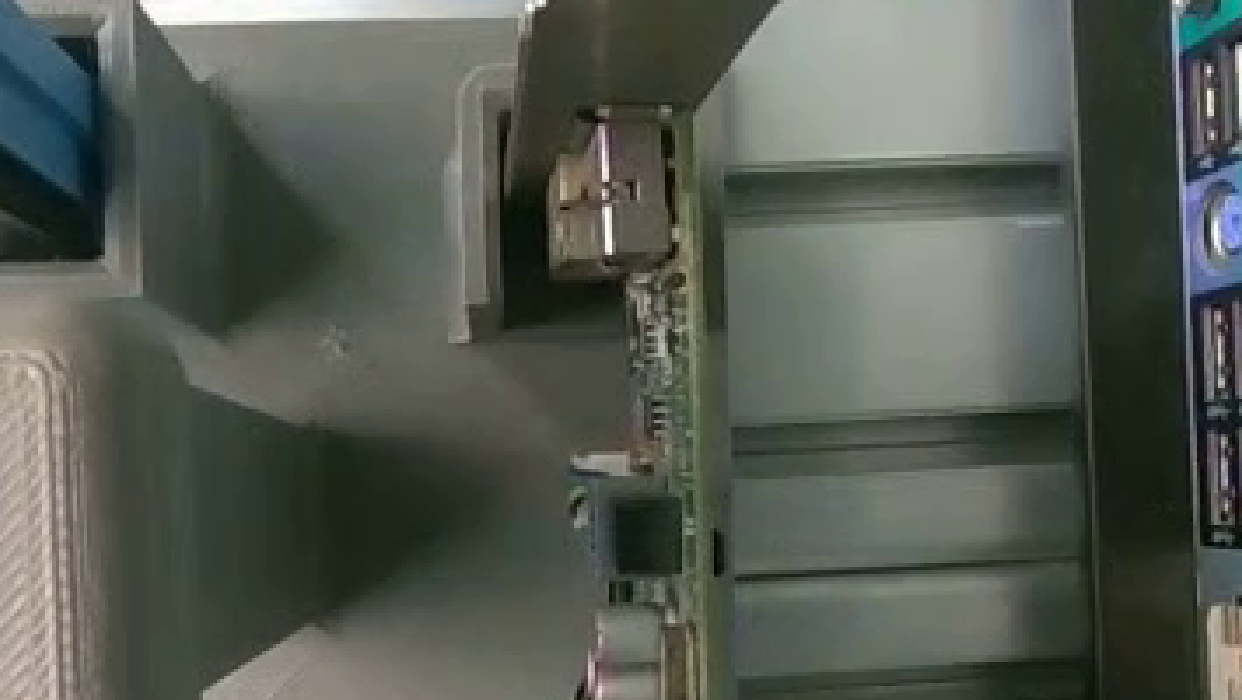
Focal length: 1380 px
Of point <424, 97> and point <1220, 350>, point <424, 97> is lower.
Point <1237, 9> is 4 cm above the table.
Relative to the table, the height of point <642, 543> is 8 cm.
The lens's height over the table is 21 cm.
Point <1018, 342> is 0 cm above the table.
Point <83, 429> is 14 cm above the table.
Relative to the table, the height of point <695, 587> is 8 cm.
